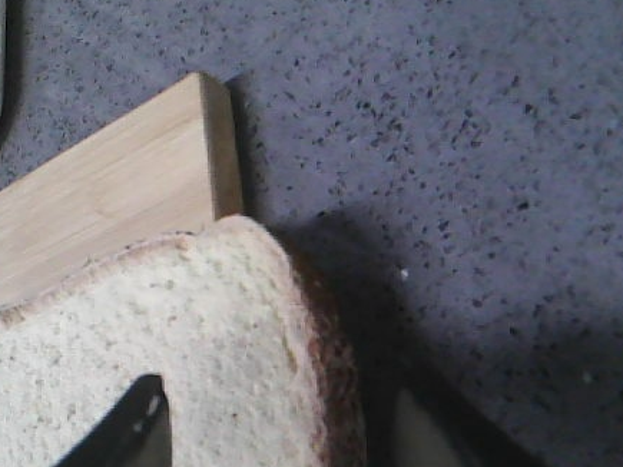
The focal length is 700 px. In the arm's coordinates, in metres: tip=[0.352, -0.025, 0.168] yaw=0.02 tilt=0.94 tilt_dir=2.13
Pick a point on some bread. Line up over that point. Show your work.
Bread: pixel (212, 310)
Where the gripper would land: (458, 451)
Error right in the picture ≈ -0.047 m
Error up in the picture ≈ 0.035 m
Picture right, in the arm's axes = (cos(yaw), sin(yaw)) = (cos(0.02), sin(0.02)) = (1.000, 0.020)
Picture up, in the arm's axes = (-sin(yaw), cos(yaw)) = (-0.020, 1.000)
Move = error right × picture right + error up × picture up = -0.047 × (1.000, 0.020) + 0.035 × (-0.020, 1.000) = (-0.048, 0.034) m
Goal = tip + move = (0.352, -0.025) + (-0.048, 0.034) = (0.304, 0.009) m
Distance to move = √((-0.048)² + 0.034²) = 0.059 m
Lined up to begin with (within 0.02 m)? 0.059 ≥ 0.02, so no
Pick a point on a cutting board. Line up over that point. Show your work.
Cutting board: pixel (158, 171)
Where the gripper would land: (458, 451)
Error right in the picture ≈ -0.088 m
Error up in the picture ≈ 0.096 m
Picture right, in the arm's axes = (cos(yaw), sin(yaw)) = (cos(0.02), sin(0.02)) = (1.000, 0.020)
Picture up, in the arm's axes = (-sin(yaw), cos(yaw)) = (-0.020, 1.000)
Move = error right × picture right + error up × picture up = -0.088 × (1.000, 0.020) + 0.096 × (-0.020, 1.000) = (-0.090, 0.094) m
Goal = tip + move = (0.352, -0.025) + (-0.090, 0.094) = (0.262, 0.069) m
Distance to move = √((-0.090)² + 0.094²) = 0.130 m
Lined up to begin with (within 0.02 m)? 0.130 ≥ 0.02, so no
